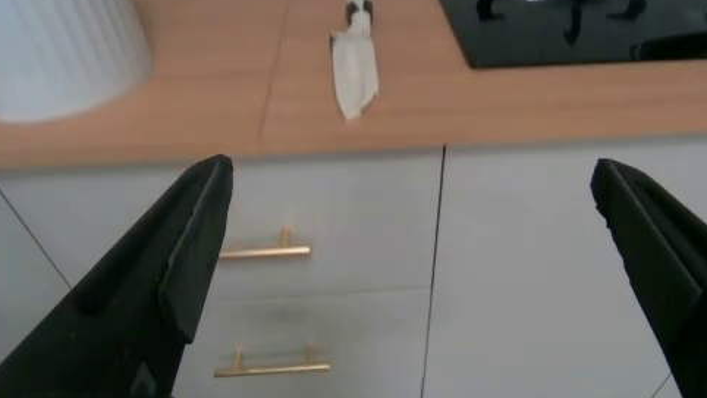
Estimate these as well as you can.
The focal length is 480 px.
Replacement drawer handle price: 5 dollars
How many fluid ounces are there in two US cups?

16 fluid ounces

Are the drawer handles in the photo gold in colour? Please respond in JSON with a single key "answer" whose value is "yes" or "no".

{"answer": "yes"}

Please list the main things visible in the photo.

Countertop, white cabinets, drawer handles, ribbed container, knife-like utensil, black cooktop, gripper fingers

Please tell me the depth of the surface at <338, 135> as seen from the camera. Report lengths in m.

approx. 0.397 metres

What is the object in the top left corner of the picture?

A white ribbed container

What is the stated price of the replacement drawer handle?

The stated price of the replacement drawer handle is 5 dollars.

